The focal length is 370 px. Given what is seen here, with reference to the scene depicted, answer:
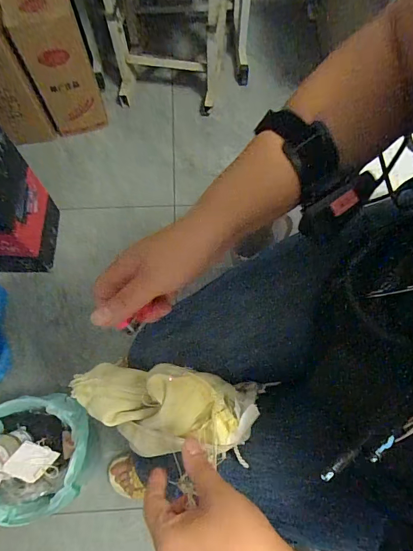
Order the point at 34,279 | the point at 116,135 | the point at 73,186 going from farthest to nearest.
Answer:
the point at 116,135
the point at 73,186
the point at 34,279

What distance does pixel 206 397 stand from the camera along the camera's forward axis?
344mm

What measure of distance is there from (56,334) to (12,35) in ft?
2.48

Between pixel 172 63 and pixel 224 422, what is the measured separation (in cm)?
117.8

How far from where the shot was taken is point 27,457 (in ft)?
2.19

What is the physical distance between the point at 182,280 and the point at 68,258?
91.2 cm

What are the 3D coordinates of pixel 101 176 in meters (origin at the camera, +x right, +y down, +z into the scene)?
(-0.326, -0.304, 1.215)

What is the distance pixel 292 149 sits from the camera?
296mm

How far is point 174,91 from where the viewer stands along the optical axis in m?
1.33

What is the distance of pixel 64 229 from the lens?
1.12m

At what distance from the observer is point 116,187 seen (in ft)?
4.00

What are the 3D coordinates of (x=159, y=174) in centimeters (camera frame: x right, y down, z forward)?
(-14.8, -31.9, 124.0)

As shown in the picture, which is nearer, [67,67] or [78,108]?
[67,67]

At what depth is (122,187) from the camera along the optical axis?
1.22 metres

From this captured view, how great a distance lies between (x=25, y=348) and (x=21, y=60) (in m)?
0.76

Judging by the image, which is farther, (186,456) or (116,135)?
(116,135)

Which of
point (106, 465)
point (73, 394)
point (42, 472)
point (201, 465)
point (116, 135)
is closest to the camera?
point (201, 465)

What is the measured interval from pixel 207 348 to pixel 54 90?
1.07 metres

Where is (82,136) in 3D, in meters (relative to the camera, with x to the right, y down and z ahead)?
(-0.401, -0.444, 1.275)

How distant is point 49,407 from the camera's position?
0.70 meters

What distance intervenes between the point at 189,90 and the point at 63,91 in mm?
408

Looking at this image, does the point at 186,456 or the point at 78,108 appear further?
the point at 78,108

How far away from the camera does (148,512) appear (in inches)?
10.67
